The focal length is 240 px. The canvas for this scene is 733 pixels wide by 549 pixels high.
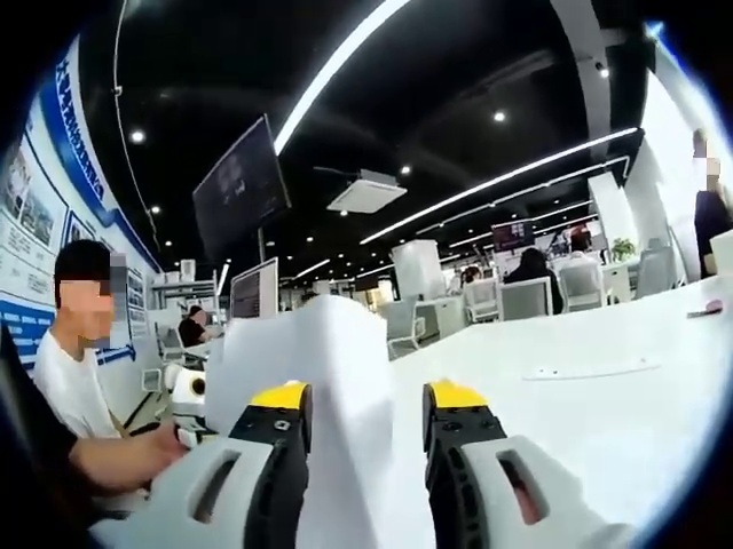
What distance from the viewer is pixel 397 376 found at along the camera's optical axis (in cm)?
59.1

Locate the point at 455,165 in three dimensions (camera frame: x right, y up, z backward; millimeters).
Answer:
(1426, 1826, -3417)

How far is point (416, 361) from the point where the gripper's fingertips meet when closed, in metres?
0.627

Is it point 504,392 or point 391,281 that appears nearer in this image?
point 504,392

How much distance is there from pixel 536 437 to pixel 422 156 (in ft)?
11.772

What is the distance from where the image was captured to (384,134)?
2.615 meters

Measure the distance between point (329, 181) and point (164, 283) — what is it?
369.4 centimetres

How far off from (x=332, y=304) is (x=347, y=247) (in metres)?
5.436

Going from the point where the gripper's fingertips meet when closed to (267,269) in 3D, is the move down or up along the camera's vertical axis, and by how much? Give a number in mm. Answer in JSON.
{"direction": "up", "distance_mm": 83}

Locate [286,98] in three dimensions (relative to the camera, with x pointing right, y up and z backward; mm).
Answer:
(-773, 1729, -1757)

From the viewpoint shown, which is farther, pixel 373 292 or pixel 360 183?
pixel 373 292

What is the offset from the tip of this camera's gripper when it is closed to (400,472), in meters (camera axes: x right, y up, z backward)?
(0.028, -0.175, -0.086)

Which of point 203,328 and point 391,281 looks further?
point 391,281

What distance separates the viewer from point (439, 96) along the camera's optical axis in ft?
6.598

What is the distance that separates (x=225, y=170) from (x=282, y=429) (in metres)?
0.954

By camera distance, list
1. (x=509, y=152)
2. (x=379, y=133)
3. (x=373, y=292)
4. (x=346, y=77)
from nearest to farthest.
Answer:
1. (x=346, y=77)
2. (x=379, y=133)
3. (x=509, y=152)
4. (x=373, y=292)

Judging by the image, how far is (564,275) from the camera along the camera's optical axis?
176.8 centimetres

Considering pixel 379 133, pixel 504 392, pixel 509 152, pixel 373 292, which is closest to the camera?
pixel 504 392

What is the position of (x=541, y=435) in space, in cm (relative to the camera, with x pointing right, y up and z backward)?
(21.7, -19.7, -19.2)

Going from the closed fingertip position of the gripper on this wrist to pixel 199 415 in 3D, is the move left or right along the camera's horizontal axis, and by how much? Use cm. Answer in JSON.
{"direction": "left", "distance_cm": 22.7}

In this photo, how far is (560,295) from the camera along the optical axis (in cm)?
148.0

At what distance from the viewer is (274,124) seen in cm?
203.4

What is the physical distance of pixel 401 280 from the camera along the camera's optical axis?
5803 mm

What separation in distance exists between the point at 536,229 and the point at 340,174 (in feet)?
17.622

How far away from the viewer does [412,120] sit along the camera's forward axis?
2401 millimetres

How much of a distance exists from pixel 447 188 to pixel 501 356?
13.899ft

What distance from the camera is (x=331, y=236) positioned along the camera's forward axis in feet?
17.561
